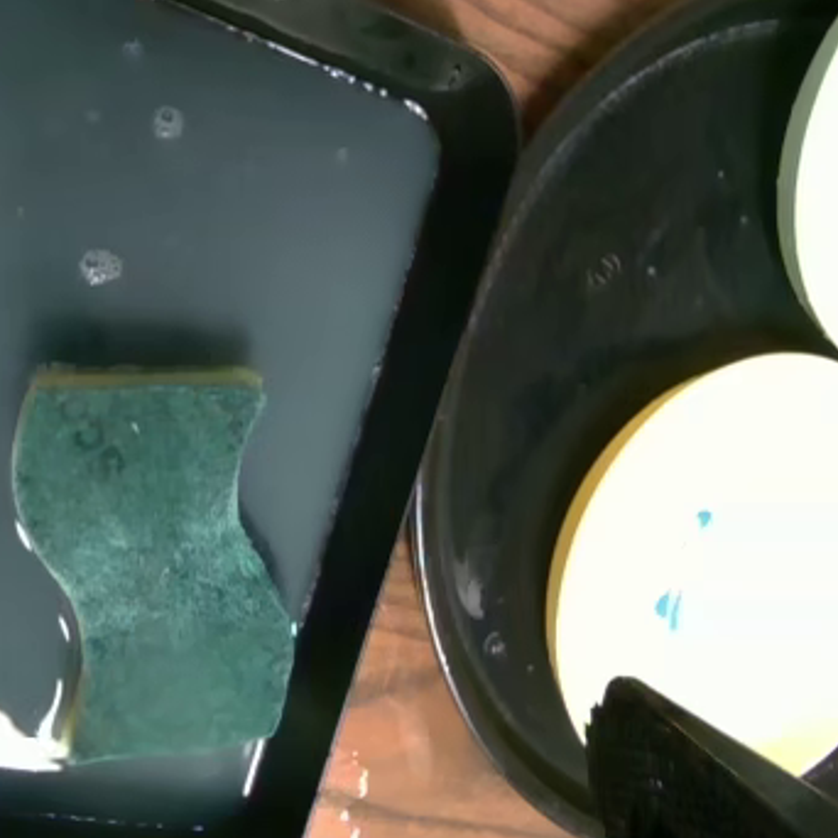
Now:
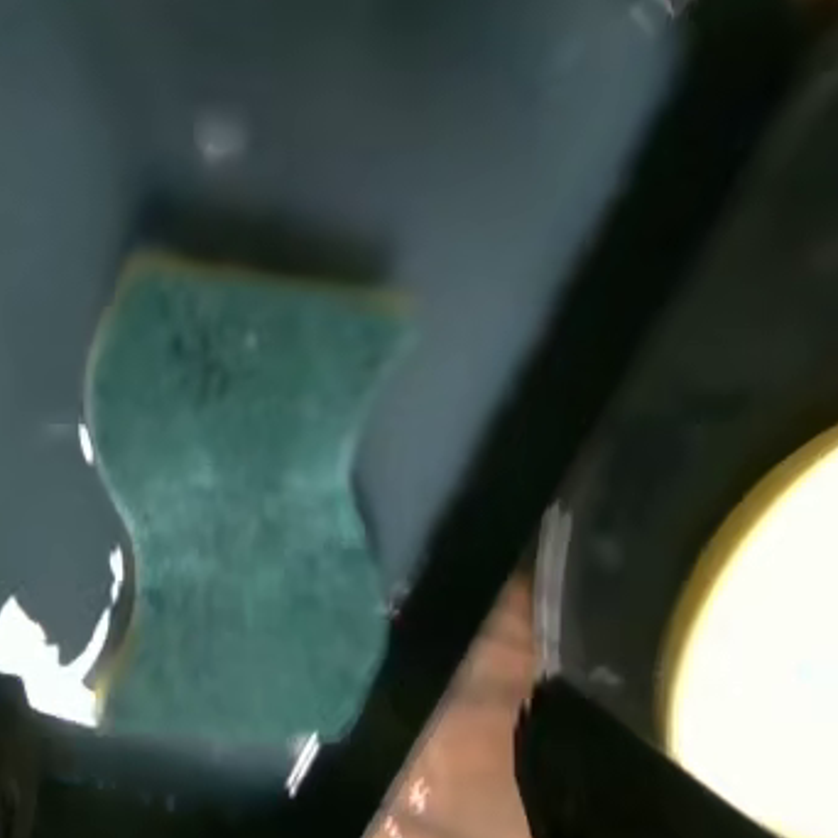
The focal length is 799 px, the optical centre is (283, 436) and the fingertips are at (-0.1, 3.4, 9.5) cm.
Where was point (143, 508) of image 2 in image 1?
[75, 573]
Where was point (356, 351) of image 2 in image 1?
[221, 420]
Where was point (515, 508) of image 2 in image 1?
[381, 520]
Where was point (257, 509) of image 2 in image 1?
[167, 558]
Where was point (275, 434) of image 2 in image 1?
[170, 495]
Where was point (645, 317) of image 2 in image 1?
[449, 355]
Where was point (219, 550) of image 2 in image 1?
[142, 597]
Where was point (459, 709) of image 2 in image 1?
[373, 696]
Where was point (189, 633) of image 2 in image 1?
[130, 671]
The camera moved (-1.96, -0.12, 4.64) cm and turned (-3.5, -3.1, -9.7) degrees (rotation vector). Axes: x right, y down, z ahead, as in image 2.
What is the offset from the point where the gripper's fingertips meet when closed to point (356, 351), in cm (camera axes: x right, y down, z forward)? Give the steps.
Same point in image 1: (221, 420)
Lens distortion: small
Corrected for the turn = (221, 420) rotated by (3.5, 3.1, 9.7) degrees = (272, 365)
Parallax in x = 272 - 356 = -84 px
Pixels from centre = 272 - 283 = -11 px
Depth = (focal length * move right - pixels from centre * move ahead) / parallax = (799 * (-1.96) - (-11) * 4.64) / (-84) = (-1566.04 - (-51.04)) / (-84) = -1515 / (-84) = 18.0 cm
Right of the camera = (x - centre x) * depth / focal length = (356 - 283) * 18.0 / 799 = 1.6 cm
Down from the camera = (y - centre y) * depth / focal length = (351 - 436) * 18.0 / 799 = -1.9 cm
Offset = (right, down, depth) - fingertips = (1.6, -1.9, 18.0) - (-0.1, 3.4, 9.5) = (1.7, -5.3, 8.5) cm
Between the fingers? no
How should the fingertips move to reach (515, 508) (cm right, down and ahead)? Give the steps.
Same point in image 1: (381, 520)
Lens distortion: small
Corrected for the turn = (381, 520) rotated by (3.5, 3.1, 9.7) degrees = (413, 491)
Parallax in x = 413 - 515 = -102 px
Pixels from centre = 413 - 283 = 130 px
Depth = (focal length * move right - pixels from centre * move ahead) / parallax = (799 * (-1.96) - 130 * 4.64) / (-102) = (-1566.04 - 603.2) / (-102) = -2169.24 / (-102) = 21.3 cm
Right of the camera = (x - centre x) * depth / focal length = (515 - 283) * 21.3 / 799 = 6.2 cm
Down from the camera = (y - centre y) * depth / focal length = (508 - 436) * 21.3 / 799 = 1.9 cm
Offset = (right, down, depth) - fingertips = (6.2, 1.9, 21.3) - (-0.1, 3.4, 9.5) = (6.3, -1.5, 11.8) cm
Between the fingers? no
